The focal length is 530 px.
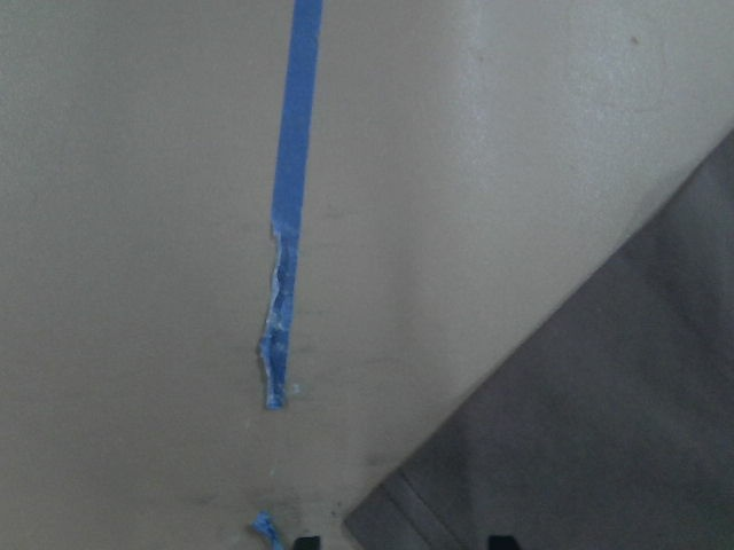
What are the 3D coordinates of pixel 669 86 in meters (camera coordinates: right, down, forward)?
(0.111, -0.070, 0.195)

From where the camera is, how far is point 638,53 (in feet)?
0.643

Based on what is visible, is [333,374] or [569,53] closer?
[333,374]

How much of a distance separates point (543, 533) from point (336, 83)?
16.1 centimetres

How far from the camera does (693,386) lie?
177mm

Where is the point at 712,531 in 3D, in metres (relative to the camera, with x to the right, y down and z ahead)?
(0.110, 0.081, 0.169)

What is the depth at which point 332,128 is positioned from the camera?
0.181 meters

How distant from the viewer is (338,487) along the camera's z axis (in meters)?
0.162

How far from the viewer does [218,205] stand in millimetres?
174

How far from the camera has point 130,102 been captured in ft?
0.580

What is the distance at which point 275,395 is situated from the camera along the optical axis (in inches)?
6.50

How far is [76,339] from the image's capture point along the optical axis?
0.163 meters

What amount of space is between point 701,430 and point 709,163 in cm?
9.4

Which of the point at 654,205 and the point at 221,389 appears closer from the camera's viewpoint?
the point at 221,389

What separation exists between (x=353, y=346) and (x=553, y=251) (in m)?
0.075

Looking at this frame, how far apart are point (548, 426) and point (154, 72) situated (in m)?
0.175

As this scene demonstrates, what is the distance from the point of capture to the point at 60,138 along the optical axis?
0.173 meters

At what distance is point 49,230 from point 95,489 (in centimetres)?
8.1

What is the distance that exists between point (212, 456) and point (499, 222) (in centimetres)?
11.8

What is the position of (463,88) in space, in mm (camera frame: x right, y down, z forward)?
(34, -67, 188)
